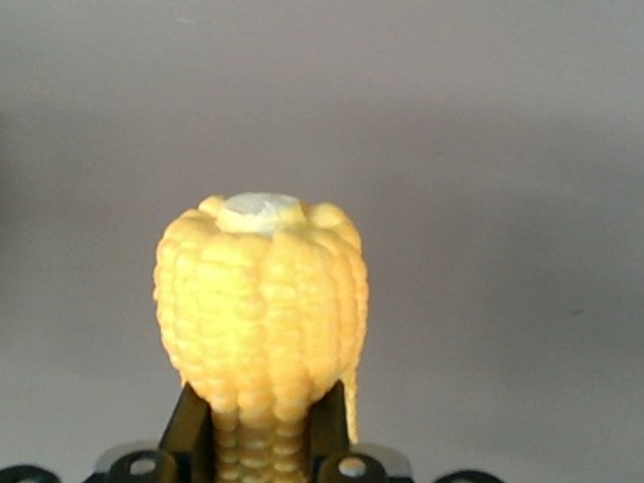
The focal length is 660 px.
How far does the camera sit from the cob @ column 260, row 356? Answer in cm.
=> About 14 cm.
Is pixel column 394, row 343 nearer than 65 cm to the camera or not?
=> Yes.
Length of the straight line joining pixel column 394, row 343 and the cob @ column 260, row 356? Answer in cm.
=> About 28 cm.
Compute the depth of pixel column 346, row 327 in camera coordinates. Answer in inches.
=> About 6 in.
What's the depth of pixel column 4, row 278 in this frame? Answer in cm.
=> About 41 cm.
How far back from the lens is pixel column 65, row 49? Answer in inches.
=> About 14 in.
